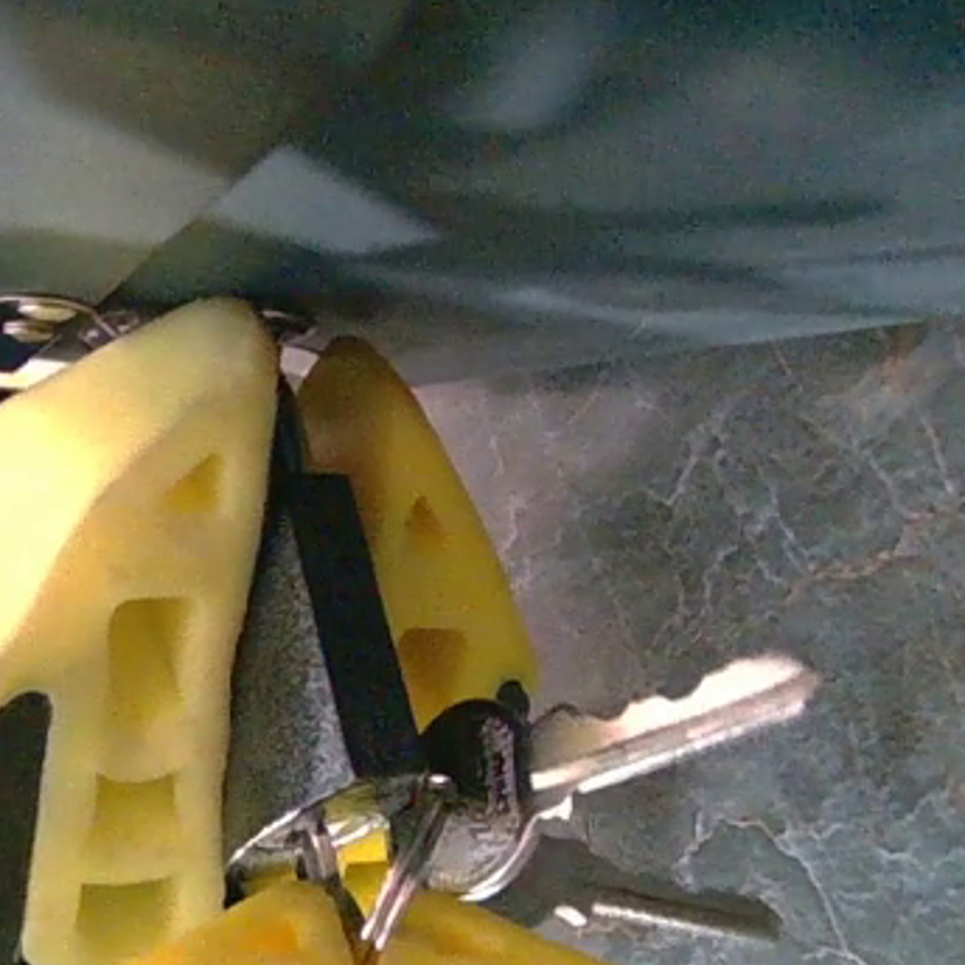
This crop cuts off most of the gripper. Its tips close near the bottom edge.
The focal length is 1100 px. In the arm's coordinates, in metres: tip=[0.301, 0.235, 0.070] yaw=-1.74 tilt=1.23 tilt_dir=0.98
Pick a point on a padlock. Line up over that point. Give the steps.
Padlock: pixel (354, 635)
Where the gripper would land: (869, 854)
Gap right in the image: about 0.002 m
Gap up in the image: about 0.027 m
Image right, in the arm's axes = (cos(yaw), sin(yaw)) = (cos(-1.74), sin(-1.74)) = (-0.168, -0.986)
Image up, in the arm's axes = (-sin(yaw), cos(yaw)) = (0.986, -0.168)
Move = gap right * image right + gap up * image up = 0.002 * (-0.168, -0.986) + 0.027 * (0.986, -0.168) = (0.026, -0.007) m
Target = tip + move = (0.301, 0.235) + (0.026, -0.007) = (0.327, 0.228) m
Distance to move = sqrt(0.026^2 + (-0.007)^2) = 0.027 m
Already lined up (within 0.02 m)? 0.027 >= 0.02, so no
